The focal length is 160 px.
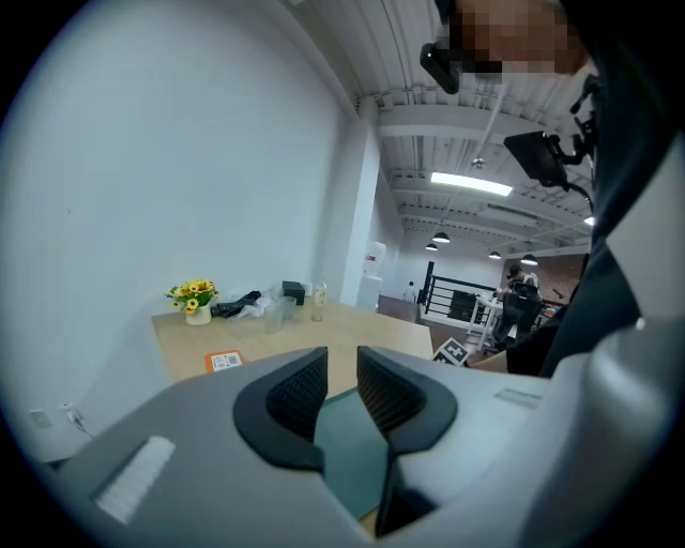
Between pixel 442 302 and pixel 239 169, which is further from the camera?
pixel 442 302

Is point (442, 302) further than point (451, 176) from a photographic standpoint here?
Yes

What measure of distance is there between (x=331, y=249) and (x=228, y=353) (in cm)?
132.1

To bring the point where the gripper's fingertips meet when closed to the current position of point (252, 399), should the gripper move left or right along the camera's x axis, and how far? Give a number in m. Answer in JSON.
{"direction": "left", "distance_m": 0.043}

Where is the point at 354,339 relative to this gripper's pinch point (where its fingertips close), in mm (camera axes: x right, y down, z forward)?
(50, 252, 568)

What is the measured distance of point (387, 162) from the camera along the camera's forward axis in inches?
117.89

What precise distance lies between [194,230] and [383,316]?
1.14 m

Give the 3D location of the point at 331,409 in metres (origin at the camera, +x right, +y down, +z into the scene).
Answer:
(-0.025, 0.330, 0.314)

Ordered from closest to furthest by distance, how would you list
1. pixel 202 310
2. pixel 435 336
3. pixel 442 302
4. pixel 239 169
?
pixel 202 310 → pixel 239 169 → pixel 435 336 → pixel 442 302

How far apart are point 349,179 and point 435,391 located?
1741 mm

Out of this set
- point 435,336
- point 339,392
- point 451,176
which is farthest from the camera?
point 435,336

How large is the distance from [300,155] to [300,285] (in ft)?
3.09

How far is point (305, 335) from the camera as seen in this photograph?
64.3 cm

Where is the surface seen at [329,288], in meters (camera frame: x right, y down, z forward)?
(-0.124, 0.176, 1.583)

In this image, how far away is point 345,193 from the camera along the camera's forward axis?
1.51 m

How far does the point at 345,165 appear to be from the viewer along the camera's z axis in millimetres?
1506

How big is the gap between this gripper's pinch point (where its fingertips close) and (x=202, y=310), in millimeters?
691

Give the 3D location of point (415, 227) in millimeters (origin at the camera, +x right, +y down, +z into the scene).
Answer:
(2429, -1422, 4931)

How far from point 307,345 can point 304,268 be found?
0.83 m

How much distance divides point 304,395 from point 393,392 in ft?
0.16

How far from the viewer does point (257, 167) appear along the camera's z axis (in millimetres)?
760

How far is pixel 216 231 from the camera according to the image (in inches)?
25.87

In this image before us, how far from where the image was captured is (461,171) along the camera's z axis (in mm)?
2418

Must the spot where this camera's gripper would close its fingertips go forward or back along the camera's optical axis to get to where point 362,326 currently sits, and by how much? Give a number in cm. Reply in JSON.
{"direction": "forward", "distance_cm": 70.6}

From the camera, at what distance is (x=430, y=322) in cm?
347.4

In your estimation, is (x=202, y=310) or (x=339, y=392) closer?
(x=339, y=392)

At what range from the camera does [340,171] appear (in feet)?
4.99
